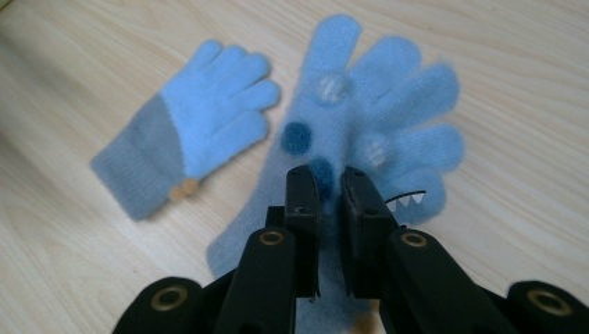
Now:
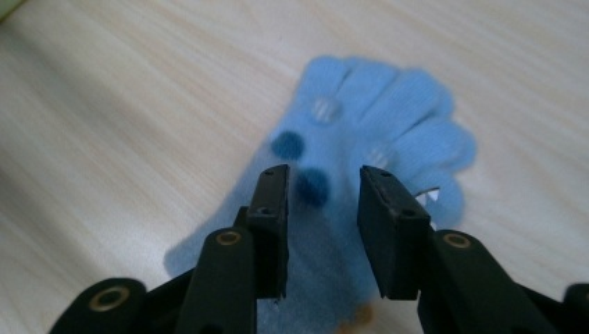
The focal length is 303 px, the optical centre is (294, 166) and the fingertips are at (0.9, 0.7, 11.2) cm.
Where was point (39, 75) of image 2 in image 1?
[10, 59]
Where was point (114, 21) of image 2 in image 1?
[62, 22]
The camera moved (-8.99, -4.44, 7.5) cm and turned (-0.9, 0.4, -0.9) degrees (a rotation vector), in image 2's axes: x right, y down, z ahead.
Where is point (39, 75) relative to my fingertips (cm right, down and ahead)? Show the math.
In image 1: (10, 59)
Lens distortion: small
Corrected for the turn = (10, 59) rotated by (0.9, -0.4, 0.9) degrees = (6, 48)
Disparity in x = 6 - 39 = -33 px
Pixels from centre = 6 - 294 = -288 px
Depth = (focal length × move right - pixels from centre × move ahead) / disparity = (303 × (-8.99) - (-288) × 7.5) / (-33) = (-2723.97 - (-2160)) / (-33) = -563.97 / (-33) = 17.1 cm
Right of the camera = (x - centre x) × depth / focal length = (39 - 294) × 17.1 / 303 = -14.4 cm
Down from the camera = (y - centre y) × depth / focal length = (75 - 166) × 17.1 / 303 = -5.1 cm
Offset = (right, down, depth) - fingertips = (-14.4, -5.1, 17.1) - (0.9, 0.7, 11.2) = (-15.3, -5.8, 5.9) cm
Is that point where the fingertips would close? no
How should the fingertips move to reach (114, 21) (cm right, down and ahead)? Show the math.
In image 1: (62, 22)
Lens distortion: small
Corrected for the turn = (62, 22) rotated by (0.9, -0.4, 0.9) degrees = (59, 12)
Disparity in x = 59 - 114 = -55 px
Pixels from centre = 59 - 294 = -235 px
Depth = (focal length × move right - pixels from centre × move ahead) / disparity = (303 × (-8.99) - (-235) × 7.5) / (-55) = (-2723.97 - (-1762.5)) / (-55) = -961.47 / (-55) = 17.5 cm
Right of the camera ≈ -10.5 cm
Down from the camera ≈ -8.5 cm
Offset = (right, down, depth) - fingertips = (-10.5, -8.5, 17.5) - (0.9, 0.7, 11.2) = (-11.4, -9.2, 6.3) cm
Is that point where the fingertips would close? no
